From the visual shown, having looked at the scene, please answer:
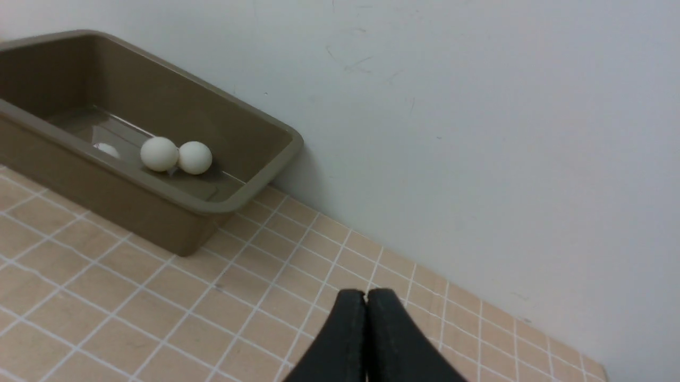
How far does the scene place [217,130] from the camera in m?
0.61

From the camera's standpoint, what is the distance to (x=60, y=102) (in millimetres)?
577

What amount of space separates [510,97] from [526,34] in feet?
0.22

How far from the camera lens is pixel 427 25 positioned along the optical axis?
513 millimetres

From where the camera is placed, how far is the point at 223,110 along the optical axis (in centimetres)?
59.4

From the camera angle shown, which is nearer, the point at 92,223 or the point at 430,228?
the point at 92,223

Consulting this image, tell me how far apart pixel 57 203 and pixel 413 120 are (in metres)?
0.38

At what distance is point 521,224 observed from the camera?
0.58 metres

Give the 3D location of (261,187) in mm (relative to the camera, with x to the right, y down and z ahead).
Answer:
(-88, -12, 474)

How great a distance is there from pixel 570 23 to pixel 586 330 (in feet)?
1.25

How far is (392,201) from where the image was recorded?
0.62 meters

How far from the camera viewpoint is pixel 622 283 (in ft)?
1.90

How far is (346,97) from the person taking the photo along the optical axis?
22.57 inches

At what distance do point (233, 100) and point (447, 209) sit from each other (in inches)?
11.68

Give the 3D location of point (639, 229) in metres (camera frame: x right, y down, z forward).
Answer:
(0.324, 0.034, 0.544)

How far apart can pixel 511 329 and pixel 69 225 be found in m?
0.52

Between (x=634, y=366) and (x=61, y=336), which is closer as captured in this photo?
(x=61, y=336)

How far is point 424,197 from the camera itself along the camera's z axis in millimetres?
602

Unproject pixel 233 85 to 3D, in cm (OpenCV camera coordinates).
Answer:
(-14.8, -14.5, 60.9)

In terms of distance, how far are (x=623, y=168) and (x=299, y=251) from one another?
1.207 feet

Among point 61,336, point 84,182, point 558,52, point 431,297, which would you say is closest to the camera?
point 61,336

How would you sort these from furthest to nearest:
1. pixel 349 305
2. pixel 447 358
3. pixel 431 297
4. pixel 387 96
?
1. pixel 431 297
2. pixel 387 96
3. pixel 447 358
4. pixel 349 305

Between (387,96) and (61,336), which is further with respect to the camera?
(387,96)
